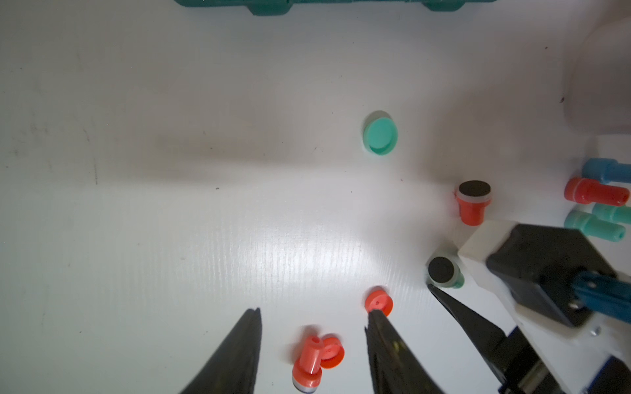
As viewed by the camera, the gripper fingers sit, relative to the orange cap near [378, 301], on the left.
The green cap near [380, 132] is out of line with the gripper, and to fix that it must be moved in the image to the left.
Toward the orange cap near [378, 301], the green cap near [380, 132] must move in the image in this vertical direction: down.
